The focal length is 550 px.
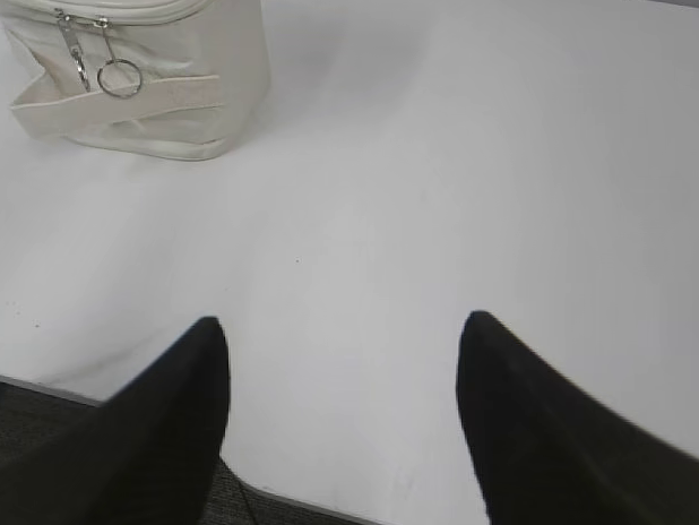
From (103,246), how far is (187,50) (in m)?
0.174

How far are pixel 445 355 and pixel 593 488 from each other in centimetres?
33.5

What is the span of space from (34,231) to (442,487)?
37.9cm

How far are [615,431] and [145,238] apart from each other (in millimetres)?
436

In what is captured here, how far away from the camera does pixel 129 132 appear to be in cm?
49.1

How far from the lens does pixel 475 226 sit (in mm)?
457

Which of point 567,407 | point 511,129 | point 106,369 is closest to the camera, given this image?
point 567,407

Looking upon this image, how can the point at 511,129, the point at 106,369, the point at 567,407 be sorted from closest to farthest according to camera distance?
the point at 567,407, the point at 106,369, the point at 511,129

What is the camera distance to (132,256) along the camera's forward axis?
44.9 cm

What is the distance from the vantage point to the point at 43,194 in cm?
49.0

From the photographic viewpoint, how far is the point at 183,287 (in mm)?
431

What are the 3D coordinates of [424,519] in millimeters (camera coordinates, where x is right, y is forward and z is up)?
(44, 335, -152)

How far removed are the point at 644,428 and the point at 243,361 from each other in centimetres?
26.8

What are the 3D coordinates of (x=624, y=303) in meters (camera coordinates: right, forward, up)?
(0.203, 0.413, -0.030)

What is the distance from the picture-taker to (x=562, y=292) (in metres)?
0.419

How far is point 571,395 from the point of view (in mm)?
86

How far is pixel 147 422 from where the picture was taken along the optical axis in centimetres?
8.0

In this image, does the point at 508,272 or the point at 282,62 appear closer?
the point at 508,272

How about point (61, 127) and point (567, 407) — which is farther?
point (61, 127)

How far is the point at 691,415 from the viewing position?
0.365 metres

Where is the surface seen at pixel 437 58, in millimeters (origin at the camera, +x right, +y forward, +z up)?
(93, 586, 218)

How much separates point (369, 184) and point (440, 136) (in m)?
0.091

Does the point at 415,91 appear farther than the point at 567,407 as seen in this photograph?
Yes
